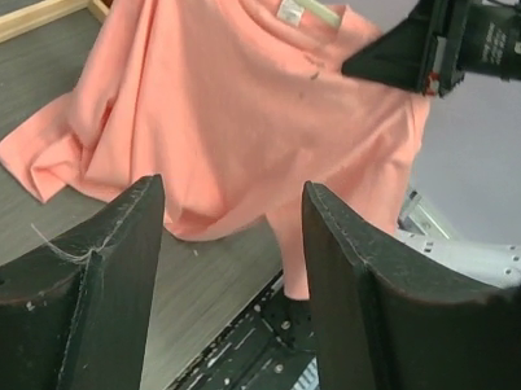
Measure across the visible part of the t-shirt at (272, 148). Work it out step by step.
Real span ~ 37.8 cm
Endpoints: (94, 44), (396, 222)
Span in the image = sqrt((396 - 94)**2 + (222 - 44)**2) = 351 px
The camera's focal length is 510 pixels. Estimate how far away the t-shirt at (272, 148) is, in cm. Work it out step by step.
Distance from the camera = focal length * real span / span in the image = 510 * 37.8 / 351 = 54.9 cm
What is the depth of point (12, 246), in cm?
58.2
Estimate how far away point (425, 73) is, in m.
0.413
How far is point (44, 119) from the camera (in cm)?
66.4
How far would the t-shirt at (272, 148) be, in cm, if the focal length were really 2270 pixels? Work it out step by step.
Distance from the camera = focal length * real span / span in the image = 2270 * 37.8 / 351 = 244.5 cm
